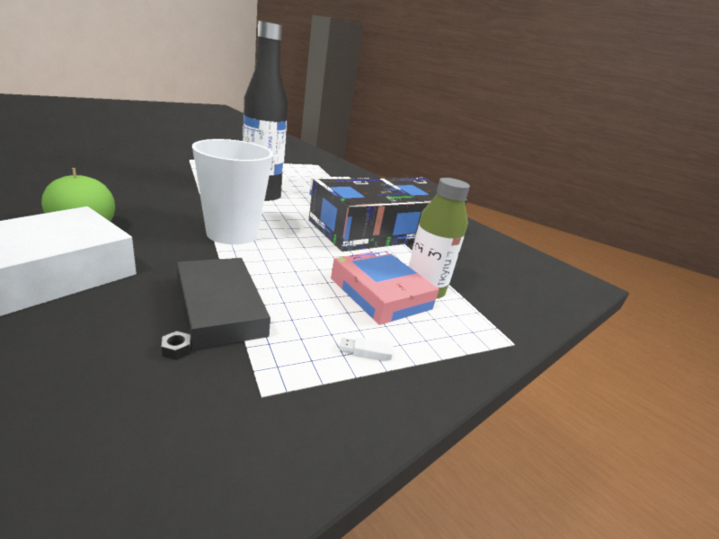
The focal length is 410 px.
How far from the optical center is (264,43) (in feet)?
1.711

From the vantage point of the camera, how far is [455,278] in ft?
1.615

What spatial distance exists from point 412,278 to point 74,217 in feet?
1.087

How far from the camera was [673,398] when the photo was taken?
1456 mm

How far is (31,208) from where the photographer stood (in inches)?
18.54

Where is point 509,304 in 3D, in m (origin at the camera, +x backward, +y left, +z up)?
(-0.458, -0.169, -0.040)

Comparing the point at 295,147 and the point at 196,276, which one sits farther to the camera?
the point at 295,147

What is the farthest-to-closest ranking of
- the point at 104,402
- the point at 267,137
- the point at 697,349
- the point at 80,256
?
the point at 697,349, the point at 267,137, the point at 80,256, the point at 104,402

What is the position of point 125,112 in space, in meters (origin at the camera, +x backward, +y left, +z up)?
(-0.956, 0.551, 0.369)

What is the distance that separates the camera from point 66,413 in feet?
0.821

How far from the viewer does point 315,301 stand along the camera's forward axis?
399mm

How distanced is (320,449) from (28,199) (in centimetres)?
48.3

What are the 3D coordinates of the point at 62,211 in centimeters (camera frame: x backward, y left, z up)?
(-39.1, 28.6, 5.6)

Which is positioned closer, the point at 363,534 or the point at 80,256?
the point at 80,256

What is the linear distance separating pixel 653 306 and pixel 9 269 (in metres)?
2.515

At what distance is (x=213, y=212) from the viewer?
45.0 cm

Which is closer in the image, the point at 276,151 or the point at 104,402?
the point at 104,402

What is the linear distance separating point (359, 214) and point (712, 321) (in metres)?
2.388

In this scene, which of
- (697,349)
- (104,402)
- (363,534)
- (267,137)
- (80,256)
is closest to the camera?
(104,402)

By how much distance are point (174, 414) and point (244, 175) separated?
0.253 m

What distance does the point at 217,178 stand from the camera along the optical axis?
42.4 centimetres

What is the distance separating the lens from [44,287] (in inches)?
12.95

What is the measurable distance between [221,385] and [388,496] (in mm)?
136
